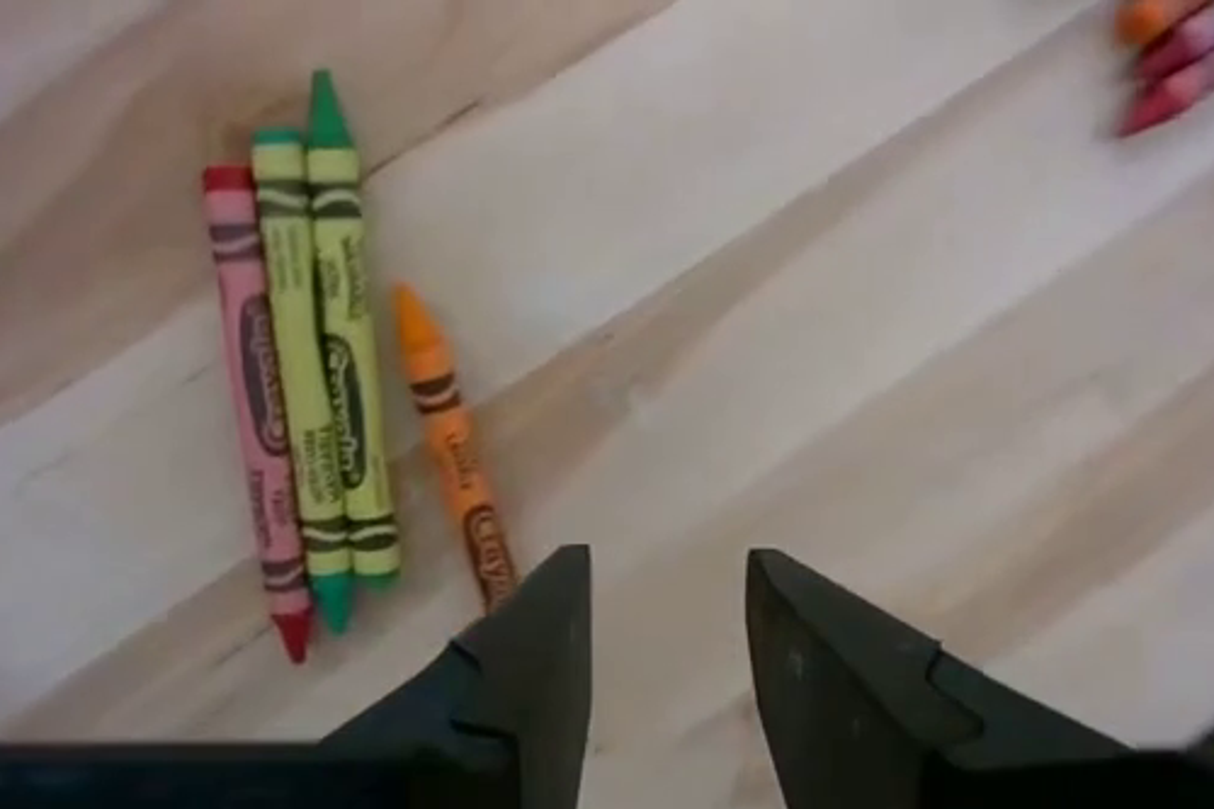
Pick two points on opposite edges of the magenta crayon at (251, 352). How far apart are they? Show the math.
Actual size ≈ 9.0 cm
Edge pixels: (225, 167), (295, 662)
Apparent size = sqrt((295 - 225)^2 + (662 - 167)^2) = 500 px
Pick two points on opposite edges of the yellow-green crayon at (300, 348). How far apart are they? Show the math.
Actual size ≈ 8.9 cm
Edge pixels: (275, 131), (333, 628)
Apparent size = sqrt((333 - 275)^2 + (628 - 131)^2) = 500 px
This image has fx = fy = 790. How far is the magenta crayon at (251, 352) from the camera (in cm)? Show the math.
Distance = focal length * actual size / apparent size = 790 * 9.0 / 500 = 14.2 cm
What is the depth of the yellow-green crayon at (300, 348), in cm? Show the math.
Distance = focal length * actual size / apparent size = 790 * 8.9 / 500 = 14.1 cm
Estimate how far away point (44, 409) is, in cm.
13.7
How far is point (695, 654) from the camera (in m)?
0.175
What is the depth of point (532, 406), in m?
0.155
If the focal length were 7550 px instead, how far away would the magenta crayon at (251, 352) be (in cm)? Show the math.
Distance = focal length * actual size / apparent size = 7550 * 9.0 / 500 = 135.9 cm
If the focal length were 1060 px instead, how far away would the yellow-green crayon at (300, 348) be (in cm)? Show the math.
Distance = focal length * actual size / apparent size = 1060 * 8.9 / 500 = 18.9 cm
